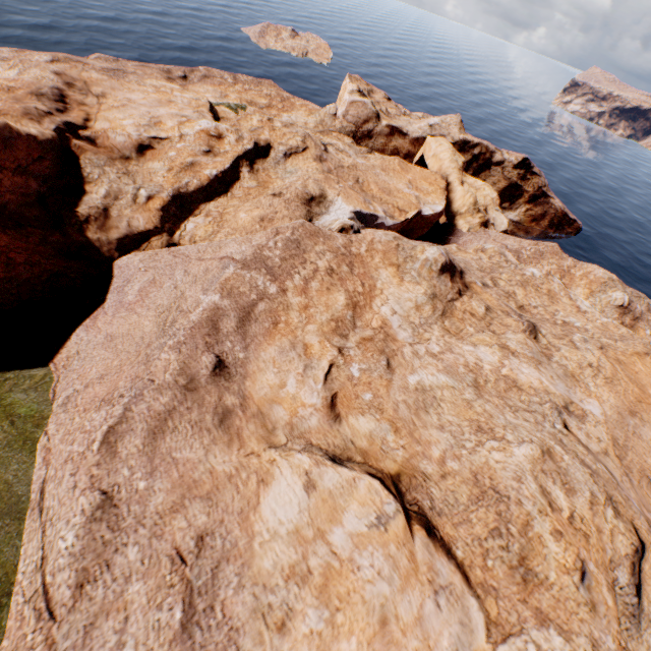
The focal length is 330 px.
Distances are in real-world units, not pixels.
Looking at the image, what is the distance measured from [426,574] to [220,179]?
31936mm

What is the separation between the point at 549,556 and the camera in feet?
44.0

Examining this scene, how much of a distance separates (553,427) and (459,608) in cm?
1121

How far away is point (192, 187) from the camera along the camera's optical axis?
28.0 m

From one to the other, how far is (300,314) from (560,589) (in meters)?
17.2

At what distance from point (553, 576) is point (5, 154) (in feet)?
116

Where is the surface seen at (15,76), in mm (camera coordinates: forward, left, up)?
(28812, 27417, 22015)

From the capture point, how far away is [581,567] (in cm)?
1338

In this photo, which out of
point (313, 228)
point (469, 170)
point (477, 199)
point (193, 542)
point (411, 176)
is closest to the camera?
point (193, 542)

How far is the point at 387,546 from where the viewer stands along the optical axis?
12.8 m

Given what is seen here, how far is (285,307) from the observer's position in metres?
20.0

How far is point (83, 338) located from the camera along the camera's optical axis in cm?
1805

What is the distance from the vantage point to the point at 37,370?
640 inches

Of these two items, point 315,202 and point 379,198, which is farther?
point 379,198

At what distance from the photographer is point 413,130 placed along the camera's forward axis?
54.8 meters

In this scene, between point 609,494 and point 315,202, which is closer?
point 609,494

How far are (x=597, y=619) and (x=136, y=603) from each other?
16735 millimetres

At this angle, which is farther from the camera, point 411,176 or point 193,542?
point 411,176

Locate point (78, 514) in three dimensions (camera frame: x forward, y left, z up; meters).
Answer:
(11.12, 8.42, -6.44)

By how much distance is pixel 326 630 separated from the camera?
10891 mm

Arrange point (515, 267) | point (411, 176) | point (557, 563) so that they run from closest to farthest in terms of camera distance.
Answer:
point (557, 563) < point (515, 267) < point (411, 176)

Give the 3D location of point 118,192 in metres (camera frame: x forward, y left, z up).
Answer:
(25.28, 16.08, 10.31)

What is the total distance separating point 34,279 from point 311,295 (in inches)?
644
